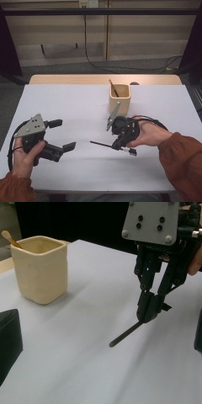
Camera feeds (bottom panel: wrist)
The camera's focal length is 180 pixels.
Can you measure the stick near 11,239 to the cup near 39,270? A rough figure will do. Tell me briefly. About 73mm.
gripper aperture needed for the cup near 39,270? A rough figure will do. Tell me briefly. Something like 97mm.
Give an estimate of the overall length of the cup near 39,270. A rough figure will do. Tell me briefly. Approximately 138mm.
